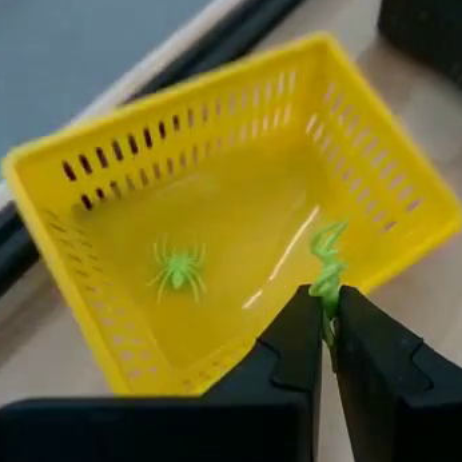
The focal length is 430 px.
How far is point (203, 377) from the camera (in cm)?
18.4
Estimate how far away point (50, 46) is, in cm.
121.2
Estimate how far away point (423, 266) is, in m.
0.237
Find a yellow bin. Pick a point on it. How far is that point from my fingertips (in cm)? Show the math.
Where the fingertips would meet: at (328, 306), depth: about 11.0 cm
Yellow bin: at (98, 187), depth: about 19.6 cm
Forward = object depth - fingertip depth = 19.6 - 11.0 = 8.6 cm
Right of the fingertips: about -9.7 cm
Down from the fingertips: about -3.9 cm
Total distance = sqrt(forward^2 + right^2 + down^2) = sqrt(8.6^2 + (-9.7)^2 + (-3.9)^2) = 13.5 cm
